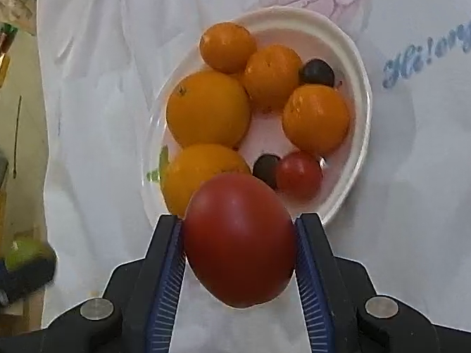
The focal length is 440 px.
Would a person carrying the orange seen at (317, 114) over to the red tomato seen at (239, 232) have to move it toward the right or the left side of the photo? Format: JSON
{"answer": "left"}
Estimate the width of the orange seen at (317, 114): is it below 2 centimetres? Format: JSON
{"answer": false}
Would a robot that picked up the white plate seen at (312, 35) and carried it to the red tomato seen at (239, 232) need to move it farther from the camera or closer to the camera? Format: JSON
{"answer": "closer"}
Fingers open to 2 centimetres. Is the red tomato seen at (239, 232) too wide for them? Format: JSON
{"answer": true}
